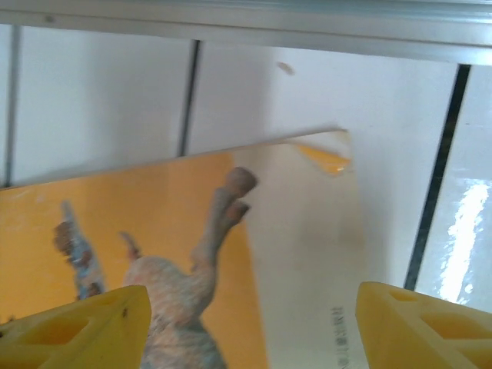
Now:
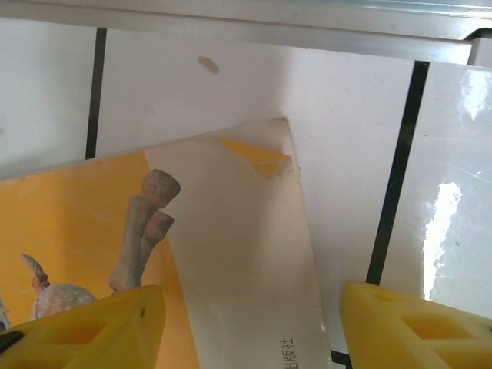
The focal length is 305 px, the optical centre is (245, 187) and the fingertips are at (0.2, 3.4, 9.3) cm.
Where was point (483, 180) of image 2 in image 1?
out of view
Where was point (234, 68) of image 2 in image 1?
[307, 71]
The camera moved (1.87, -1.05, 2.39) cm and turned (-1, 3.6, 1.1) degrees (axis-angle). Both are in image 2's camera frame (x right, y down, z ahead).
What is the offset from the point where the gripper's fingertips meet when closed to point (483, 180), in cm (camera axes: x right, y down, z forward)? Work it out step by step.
Same point in image 1: out of view, so can't triangulate
Depth by eye ≈ 8.0 cm
Right of the camera = (x - centre x) × depth / focal length = (483 - 245) × 8.0 / 305 = 6.2 cm
Down from the camera = (y - centre y) × depth / focal length = (180 - 187) × 8.0 / 305 = -0.2 cm
From the fingertips = (right, down, depth) - fingertips = (6.2, -0.2, 8.0) - (0.2, 3.4, 9.3) = (6.0, -3.6, -1.3) cm
Between the fingers? no
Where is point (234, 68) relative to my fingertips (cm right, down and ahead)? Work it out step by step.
Same point in image 1: (307, 71)
Lens distortion: small
With the camera's turn undone = (307, 71) rotated by (1, -3.6, -1.1) degrees = (285, 65)
Disparity in x = 285 - 234 = 51 px
Pixels from centre = 285 - 245 = 40 px
Depth = (focal length × move right - pixels from centre × move ahead) / disparity = (305 × 1.87 - 40 × 2.39) / 51 = (570.35 - 95.6) / 51 = 474.75 / 51 = 9.3 cm
Right of the camera = (x - centre x) × depth / focal length = (234 - 245) × 9.3 / 305 = -0.3 cm
Down from the camera = (y - centre y) × depth / focal length = (68 - 187) × 9.3 / 305 = -3.6 cm
From the fingertips = (right, down, depth) - fingertips = (-0.3, -3.6, 9.3) - (0.2, 3.4, 9.3) = (-0.5, -7.0, 0.0) cm
Between the fingers? no
